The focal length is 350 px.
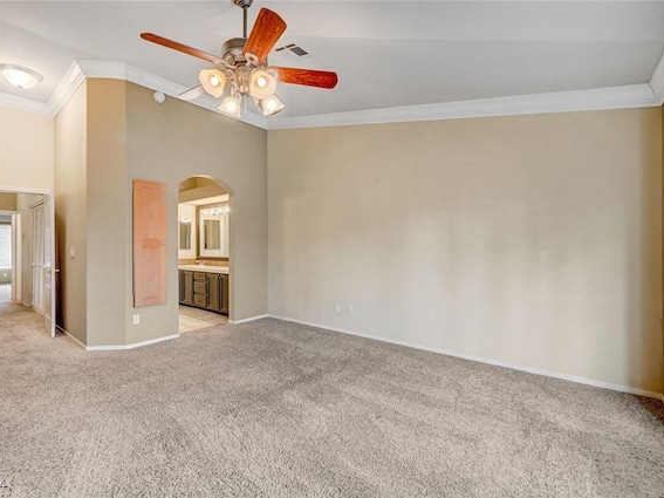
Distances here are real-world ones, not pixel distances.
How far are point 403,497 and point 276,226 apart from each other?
428cm

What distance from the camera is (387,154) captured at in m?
4.64

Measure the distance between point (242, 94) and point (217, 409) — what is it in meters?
2.40

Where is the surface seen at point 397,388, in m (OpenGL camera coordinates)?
(0.59, -1.26, -3.18)

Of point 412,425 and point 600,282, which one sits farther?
point 600,282

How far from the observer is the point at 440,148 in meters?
4.27

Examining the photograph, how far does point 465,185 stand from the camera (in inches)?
162

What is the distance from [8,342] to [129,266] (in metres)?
1.98

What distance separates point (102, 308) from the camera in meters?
3.92

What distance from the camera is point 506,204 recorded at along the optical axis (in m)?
3.89

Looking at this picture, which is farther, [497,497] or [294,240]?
[294,240]

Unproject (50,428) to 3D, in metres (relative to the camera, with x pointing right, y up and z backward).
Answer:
(-1.94, -1.23, -2.31)

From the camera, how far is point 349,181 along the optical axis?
16.2 ft

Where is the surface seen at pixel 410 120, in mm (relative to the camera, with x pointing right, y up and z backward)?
(983, 1630, -4461)

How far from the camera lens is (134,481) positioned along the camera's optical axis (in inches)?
72.6

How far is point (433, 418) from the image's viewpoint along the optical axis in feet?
8.69

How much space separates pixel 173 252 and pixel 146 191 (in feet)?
2.71

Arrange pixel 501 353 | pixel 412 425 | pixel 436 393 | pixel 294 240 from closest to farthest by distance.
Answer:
pixel 412 425 → pixel 436 393 → pixel 501 353 → pixel 294 240

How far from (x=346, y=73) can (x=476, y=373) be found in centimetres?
338

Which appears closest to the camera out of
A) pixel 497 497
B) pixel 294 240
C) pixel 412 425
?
pixel 497 497

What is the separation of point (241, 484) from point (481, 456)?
1456 mm

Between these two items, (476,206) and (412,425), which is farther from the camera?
(476,206)

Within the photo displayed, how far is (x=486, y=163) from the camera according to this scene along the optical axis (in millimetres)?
4012
